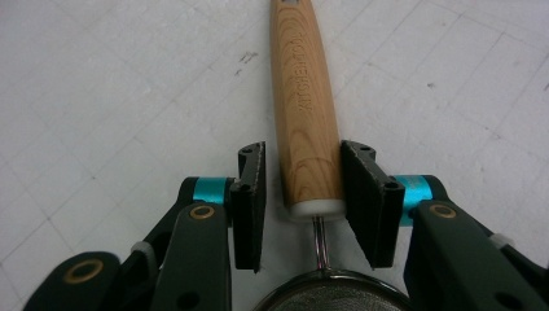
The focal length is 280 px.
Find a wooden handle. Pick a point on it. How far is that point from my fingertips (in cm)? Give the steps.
Where the fingertips would meet: at (296, 171), depth ≈ 11.2 cm
Wooden handle: at (307, 136), depth ≈ 9.8 cm
Forward = object depth - fingertip depth = 9.8 - 11.2 = -1.4 cm
Right of the fingertips ≈ 0.3 cm
Down from the fingertips ≈ -1.3 cm
Distance = √(forward² + right² + down²) = √((-1.4)² + 0.3² + (-1.3)²) = 1.9 cm
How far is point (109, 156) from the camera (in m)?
0.12
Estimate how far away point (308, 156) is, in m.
0.10
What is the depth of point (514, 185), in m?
0.10
